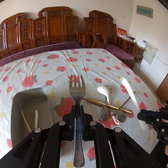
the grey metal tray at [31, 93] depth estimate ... 0.214 meters
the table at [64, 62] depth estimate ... 0.440 meters
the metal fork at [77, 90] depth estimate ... 0.132 meters
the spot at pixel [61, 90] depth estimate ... 0.289 meters
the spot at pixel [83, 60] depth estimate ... 0.472 meters
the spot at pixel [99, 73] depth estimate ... 0.397 meters
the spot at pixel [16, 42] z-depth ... 0.732 meters
